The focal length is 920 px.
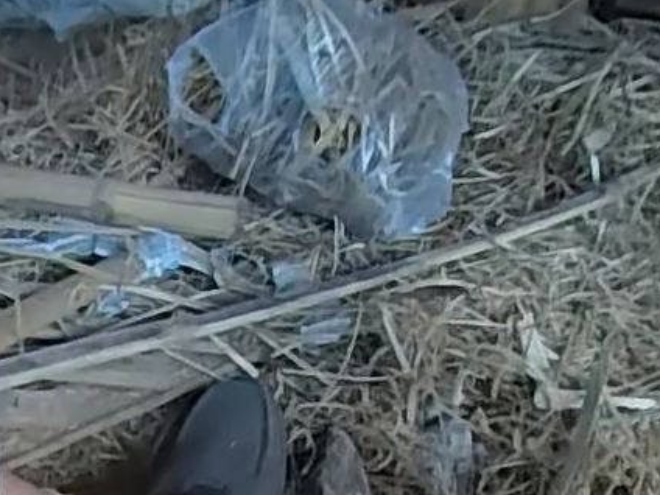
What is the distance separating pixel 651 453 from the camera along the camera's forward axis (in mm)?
789

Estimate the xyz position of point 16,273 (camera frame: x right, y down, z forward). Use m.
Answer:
(-0.280, 0.023, 0.810)

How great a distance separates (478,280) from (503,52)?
15.91 inches

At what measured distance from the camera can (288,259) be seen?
2.909 feet

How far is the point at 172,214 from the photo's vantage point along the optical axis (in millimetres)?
895

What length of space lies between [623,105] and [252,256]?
47.7 cm

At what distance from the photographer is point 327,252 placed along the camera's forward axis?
0.878 metres

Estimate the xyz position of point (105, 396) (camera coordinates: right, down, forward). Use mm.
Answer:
(-177, 117, 718)

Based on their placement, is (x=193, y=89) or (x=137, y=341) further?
(x=193, y=89)

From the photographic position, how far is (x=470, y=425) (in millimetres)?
801

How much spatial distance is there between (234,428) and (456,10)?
805 mm

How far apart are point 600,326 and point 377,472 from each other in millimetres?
282

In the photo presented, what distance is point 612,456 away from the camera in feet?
2.525

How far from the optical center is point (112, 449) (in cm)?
71.1

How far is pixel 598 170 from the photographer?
1.032 metres

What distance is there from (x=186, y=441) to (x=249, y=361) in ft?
0.428

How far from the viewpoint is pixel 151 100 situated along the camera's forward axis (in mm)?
975

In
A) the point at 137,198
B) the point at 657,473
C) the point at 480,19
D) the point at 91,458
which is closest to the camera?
the point at 91,458

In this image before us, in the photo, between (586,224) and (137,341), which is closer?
(137,341)

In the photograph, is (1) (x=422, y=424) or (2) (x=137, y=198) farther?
(2) (x=137, y=198)

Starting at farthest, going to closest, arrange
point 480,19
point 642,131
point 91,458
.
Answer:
point 480,19 → point 642,131 → point 91,458

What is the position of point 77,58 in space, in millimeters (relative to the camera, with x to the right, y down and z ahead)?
(-318, -238, 1140)

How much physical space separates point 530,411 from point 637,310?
0.184m
